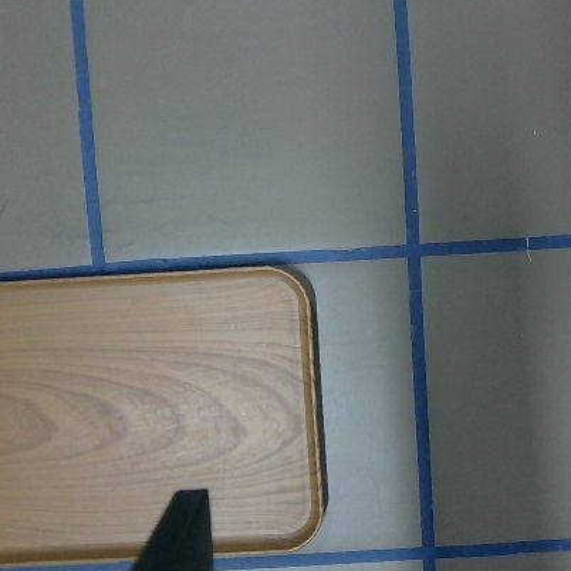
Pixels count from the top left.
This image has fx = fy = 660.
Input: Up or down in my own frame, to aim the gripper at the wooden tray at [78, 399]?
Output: Down
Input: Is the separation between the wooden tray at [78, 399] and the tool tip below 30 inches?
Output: Yep
